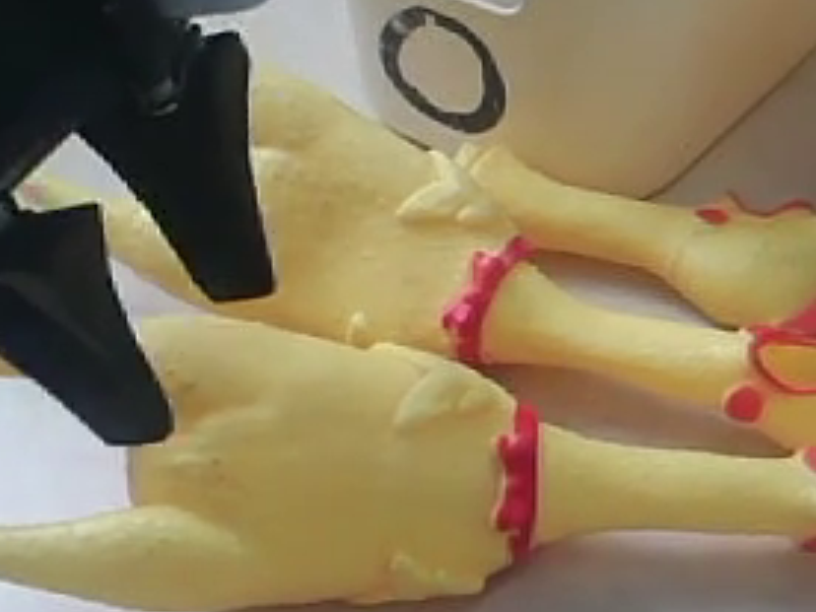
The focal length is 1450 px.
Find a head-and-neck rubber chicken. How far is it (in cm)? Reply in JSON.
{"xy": [323, 468], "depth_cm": 42.6}
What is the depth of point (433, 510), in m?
0.431
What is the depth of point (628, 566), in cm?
46.8
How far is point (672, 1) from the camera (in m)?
0.511
